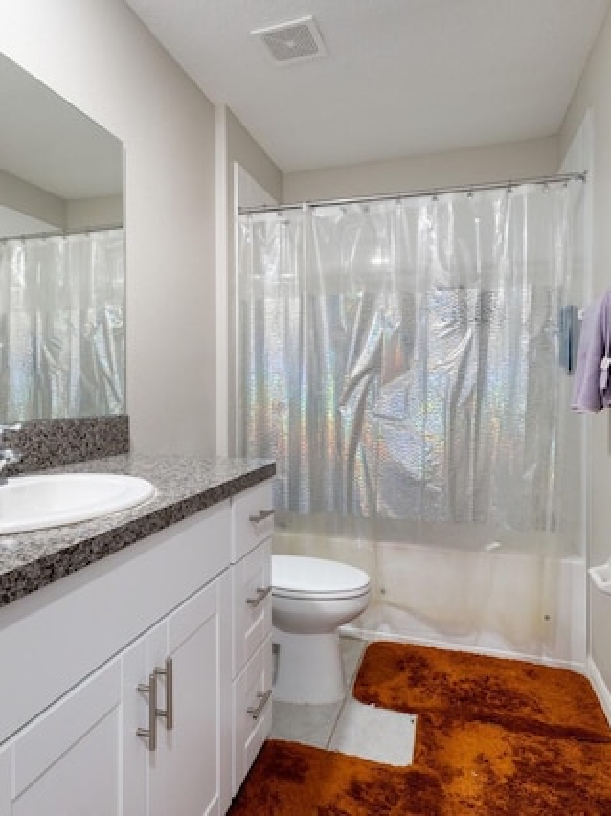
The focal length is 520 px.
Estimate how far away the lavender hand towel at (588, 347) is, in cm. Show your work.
Endpoints: (597, 299), (590, 412)
True span: about 32.6 cm
Span in the image = sqrt((597 - 590)^2 + (412 - 299)^2) = 113 px
Depth = focal length * true span / span in the image = 520 * 32.6 / 113 = 150.0 cm
